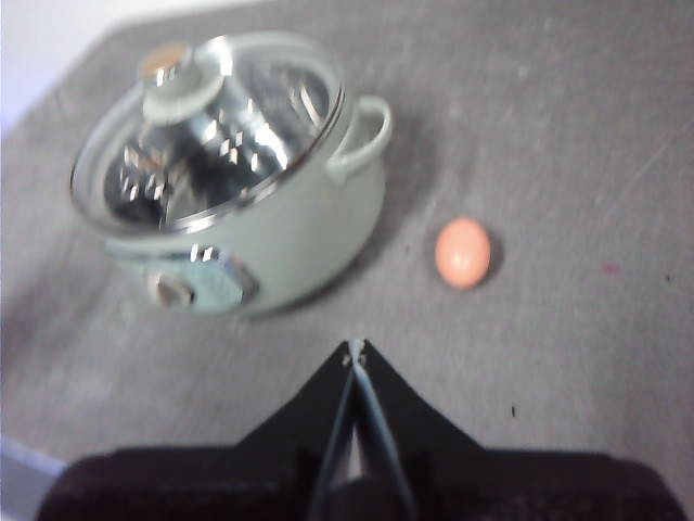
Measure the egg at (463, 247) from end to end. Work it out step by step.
Real size ≈ 5.9 cm
Opposite edges: (463, 217), (463, 289)
Size in pixels = 289 - 217 = 72 px
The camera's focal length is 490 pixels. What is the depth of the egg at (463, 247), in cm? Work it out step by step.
Distance = focal length * real size / size in pixels = 490 * 5.9 / 72 = 40.2 cm
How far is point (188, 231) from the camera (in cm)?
32.4
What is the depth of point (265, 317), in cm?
43.7
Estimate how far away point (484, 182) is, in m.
0.453
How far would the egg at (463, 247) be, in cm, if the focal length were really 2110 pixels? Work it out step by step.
Distance = focal length * real size / size in pixels = 2110 * 5.9 / 72 = 172.9 cm
